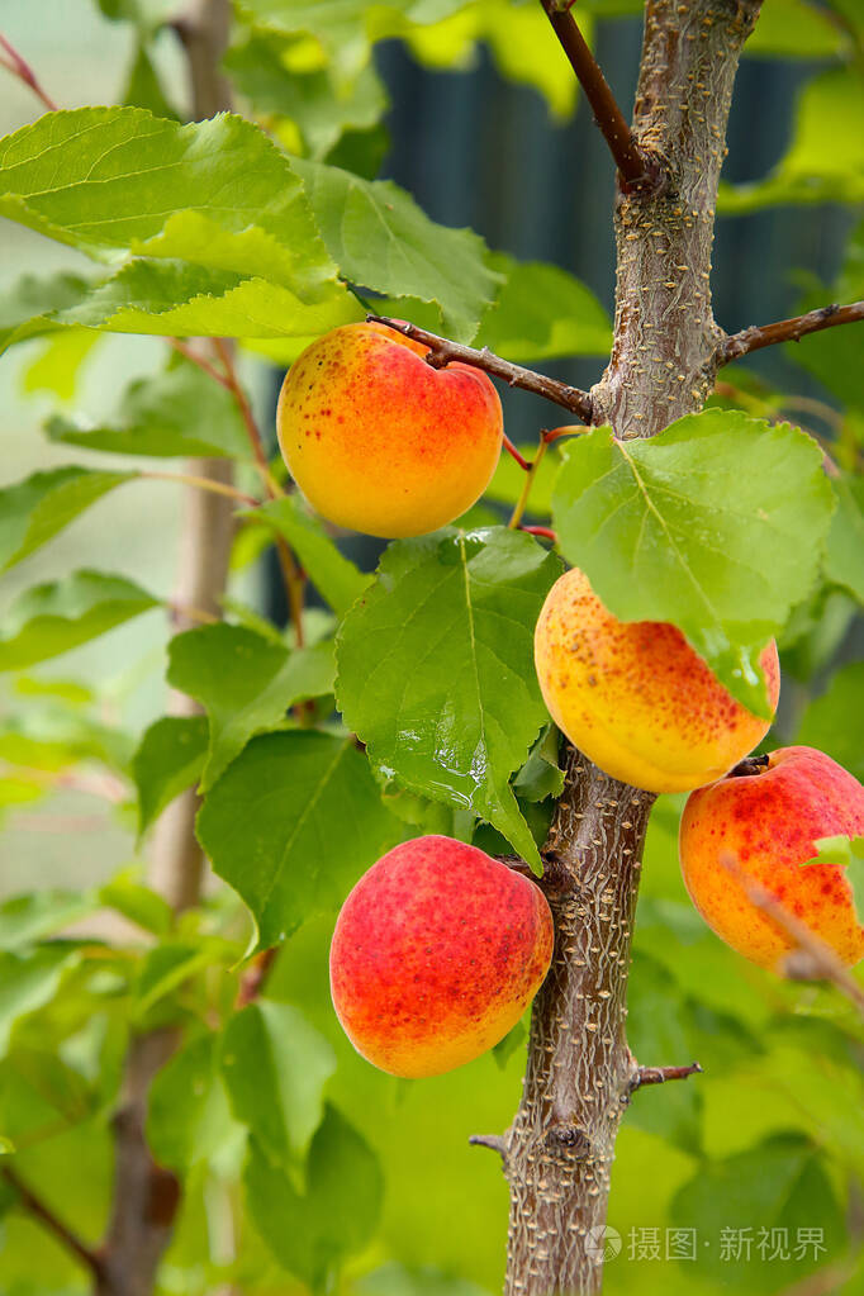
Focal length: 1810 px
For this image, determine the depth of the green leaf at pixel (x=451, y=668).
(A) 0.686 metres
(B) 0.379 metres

B

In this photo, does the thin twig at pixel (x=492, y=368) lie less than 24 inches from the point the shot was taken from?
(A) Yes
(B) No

A

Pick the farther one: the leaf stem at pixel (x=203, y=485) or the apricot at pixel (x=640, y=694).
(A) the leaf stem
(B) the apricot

A

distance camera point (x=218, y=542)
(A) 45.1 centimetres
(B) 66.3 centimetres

B

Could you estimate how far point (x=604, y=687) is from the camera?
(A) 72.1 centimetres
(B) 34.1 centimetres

B

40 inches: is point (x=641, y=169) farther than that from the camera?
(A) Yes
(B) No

B

